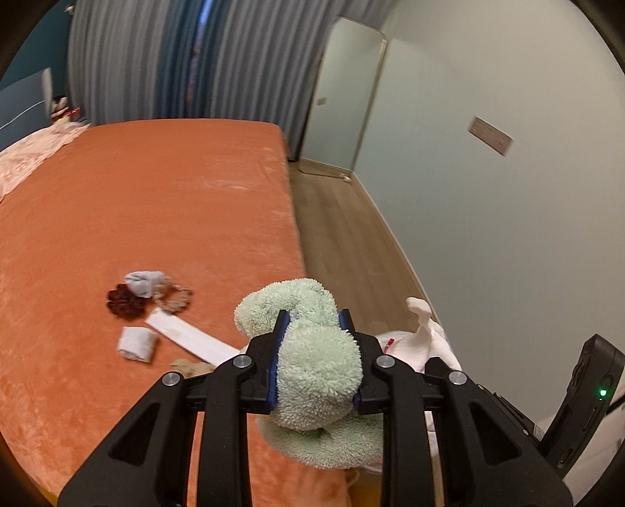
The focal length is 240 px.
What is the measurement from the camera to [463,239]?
972 mm

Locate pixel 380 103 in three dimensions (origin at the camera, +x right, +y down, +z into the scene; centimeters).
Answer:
(55.1, -122.1, 163.2)

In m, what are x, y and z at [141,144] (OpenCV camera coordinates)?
(-0.809, -0.512, 0.834)

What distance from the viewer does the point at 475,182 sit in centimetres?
89.4

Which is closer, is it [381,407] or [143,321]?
[381,407]

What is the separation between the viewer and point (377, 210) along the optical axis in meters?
1.718

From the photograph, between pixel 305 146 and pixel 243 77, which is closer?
pixel 243 77

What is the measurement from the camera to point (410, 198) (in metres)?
1.364

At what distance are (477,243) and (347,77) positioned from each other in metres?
1.640

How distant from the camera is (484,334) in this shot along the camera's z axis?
0.808 meters

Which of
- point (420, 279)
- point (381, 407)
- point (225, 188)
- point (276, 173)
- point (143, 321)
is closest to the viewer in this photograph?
point (381, 407)

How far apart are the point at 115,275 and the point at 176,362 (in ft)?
0.883

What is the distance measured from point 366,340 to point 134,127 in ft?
5.233

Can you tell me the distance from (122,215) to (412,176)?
1460 mm

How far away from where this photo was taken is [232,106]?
1577 millimetres

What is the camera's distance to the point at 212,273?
0.471 meters

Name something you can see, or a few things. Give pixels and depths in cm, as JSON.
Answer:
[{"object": "dark red scrunchie", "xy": [123, 300], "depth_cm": 33.9}, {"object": "small white wad", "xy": [137, 345], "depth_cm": 28.8}, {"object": "beige scrunchie", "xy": [176, 298], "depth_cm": 40.5}, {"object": "white paper strip", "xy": [191, 337], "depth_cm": 34.9}, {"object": "orange bed", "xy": [137, 215], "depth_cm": 53.0}, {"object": "fluffy mint-green knotted toy", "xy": [316, 371], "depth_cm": 7.6}]

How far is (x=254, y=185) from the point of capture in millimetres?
754
